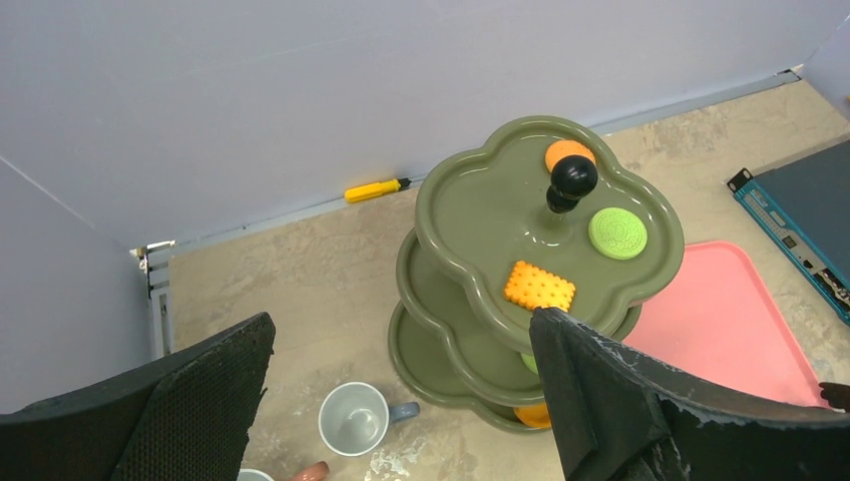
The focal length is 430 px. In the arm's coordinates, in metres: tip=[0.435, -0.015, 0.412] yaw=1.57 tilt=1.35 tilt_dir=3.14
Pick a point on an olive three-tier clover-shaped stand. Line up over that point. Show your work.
Olive three-tier clover-shaped stand: at (481, 200)
Going straight down, the gripper lands at: (420, 439)
Offset right in the picture: about 0.050 m
Offset up in the picture: about 0.150 m
Picture right, in the arm's axes = (cos(yaw), sin(yaw)) = (cos(1.57), sin(1.57)) = (0.001, 1.000)
Picture up, in the arm's axes = (-sin(yaw), cos(yaw)) = (-1.000, 0.001)
Move = offset right * picture right + offset up * picture up = 0.050 * (0.001, 1.000) + 0.150 * (-1.000, 0.001) = (-0.150, 0.050) m
Target = tip + move = (0.435, -0.015) + (-0.150, 0.050) = (0.285, 0.035) m
Length of the move = sqrt((-0.150)^2 + 0.050^2) = 0.158 m
Already lined up (within 0.02 m)? 0.158 >= 0.02, so no
